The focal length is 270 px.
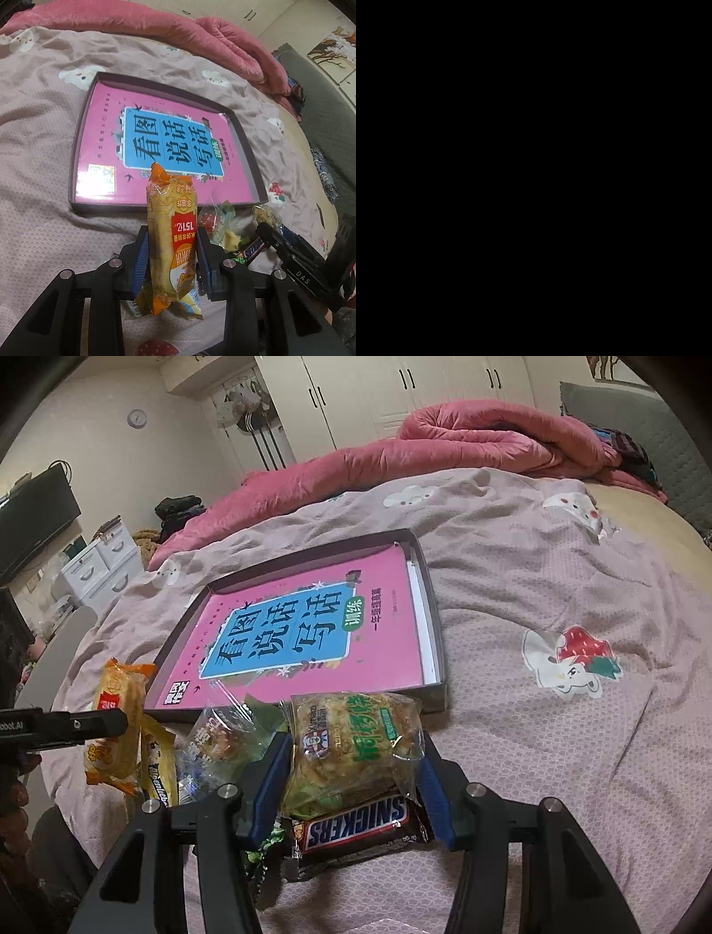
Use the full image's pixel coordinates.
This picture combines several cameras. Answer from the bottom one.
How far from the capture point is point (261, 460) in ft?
8.009

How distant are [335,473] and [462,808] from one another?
2.458 ft

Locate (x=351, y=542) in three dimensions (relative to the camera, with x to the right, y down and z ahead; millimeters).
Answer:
(-2, -151, 307)

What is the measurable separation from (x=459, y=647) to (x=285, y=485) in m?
0.677

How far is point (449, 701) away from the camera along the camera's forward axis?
16.4cm

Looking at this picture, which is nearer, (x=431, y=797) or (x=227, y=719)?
(x=431, y=797)

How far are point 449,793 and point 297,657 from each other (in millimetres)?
182

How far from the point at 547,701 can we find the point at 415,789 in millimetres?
99

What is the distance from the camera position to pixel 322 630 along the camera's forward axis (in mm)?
248

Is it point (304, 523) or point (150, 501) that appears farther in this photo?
point (150, 501)

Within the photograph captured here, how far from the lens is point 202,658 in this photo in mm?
280

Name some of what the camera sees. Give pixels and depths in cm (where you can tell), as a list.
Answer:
- TV (31,525)
- pink book (311,627): 25.5 cm
- clear green-labelled snack bag (351,738)
- pink printed bedsheet (556,757): 11.4 cm
- clear wrapped pastry (222,738)
- rolled pink quilt (445,441): 51.6 cm

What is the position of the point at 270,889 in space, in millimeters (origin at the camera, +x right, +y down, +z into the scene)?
(-47, 127, 112)

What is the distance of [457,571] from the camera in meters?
0.242

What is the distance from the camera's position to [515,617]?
19.4cm

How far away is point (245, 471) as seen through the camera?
2538 mm

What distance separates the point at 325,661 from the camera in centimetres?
22.1

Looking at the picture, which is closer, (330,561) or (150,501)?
(330,561)
